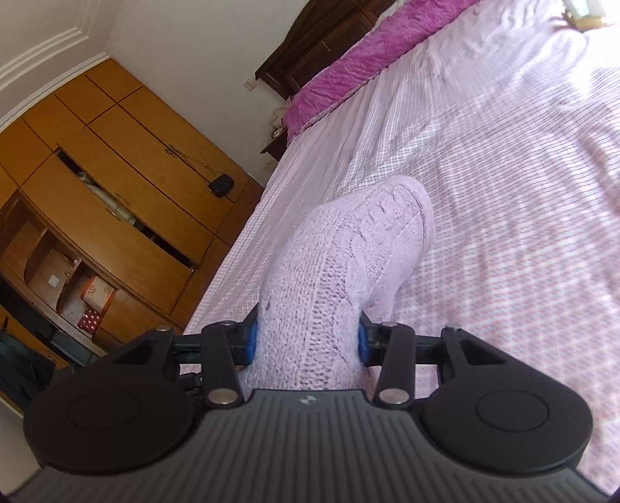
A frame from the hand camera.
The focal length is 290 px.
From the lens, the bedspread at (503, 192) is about 0.3 m away.
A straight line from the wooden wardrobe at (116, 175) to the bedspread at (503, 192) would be 2.4 m long.
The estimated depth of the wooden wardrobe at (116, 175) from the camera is 1.9 m.
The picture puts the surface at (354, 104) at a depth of 1.2 m.
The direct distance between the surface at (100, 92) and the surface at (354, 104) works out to 2.4 m.
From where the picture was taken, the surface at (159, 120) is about 2.3 m away.
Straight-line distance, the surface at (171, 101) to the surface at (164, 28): 0.8 m.
